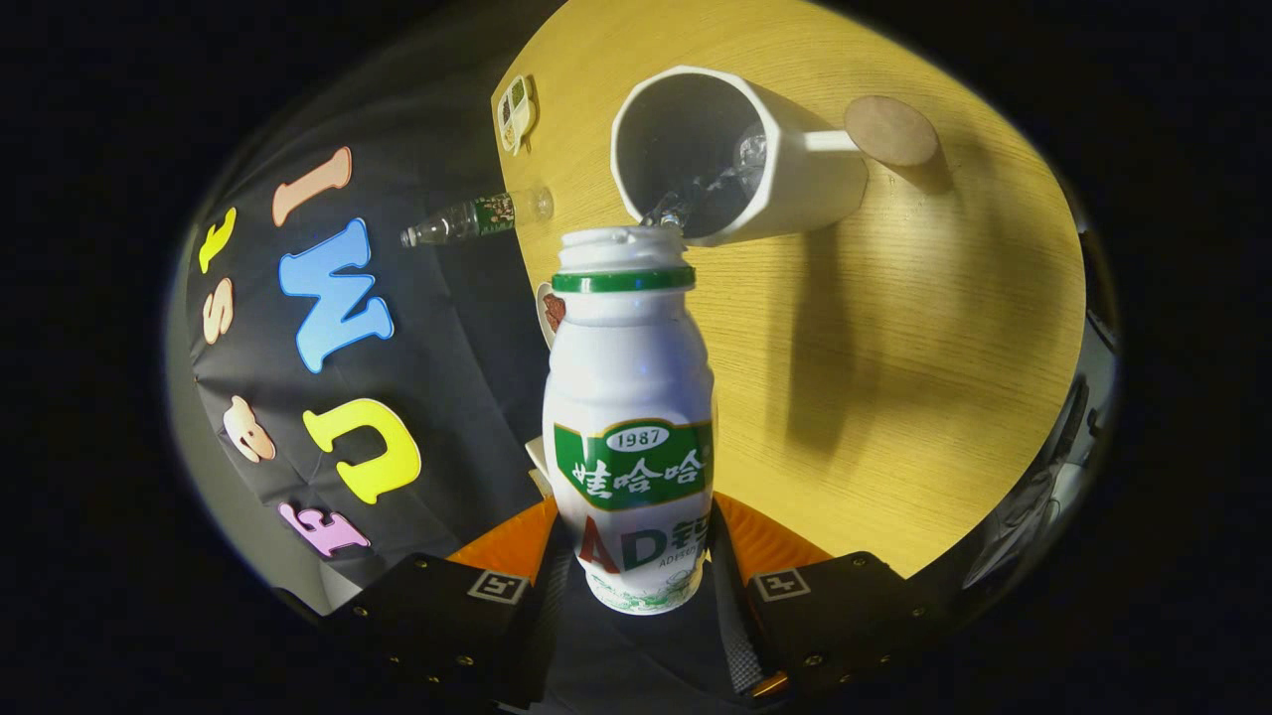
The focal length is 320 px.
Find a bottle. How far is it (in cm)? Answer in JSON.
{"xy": [629, 405], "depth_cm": 8.1}
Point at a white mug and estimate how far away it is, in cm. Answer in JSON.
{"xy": [823, 167], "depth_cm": 8.3}
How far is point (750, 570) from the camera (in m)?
0.07
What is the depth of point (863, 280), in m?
0.16
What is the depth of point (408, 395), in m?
0.61
